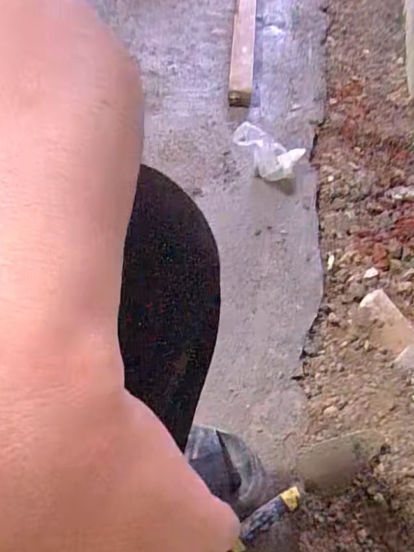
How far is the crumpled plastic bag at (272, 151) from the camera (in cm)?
98.4
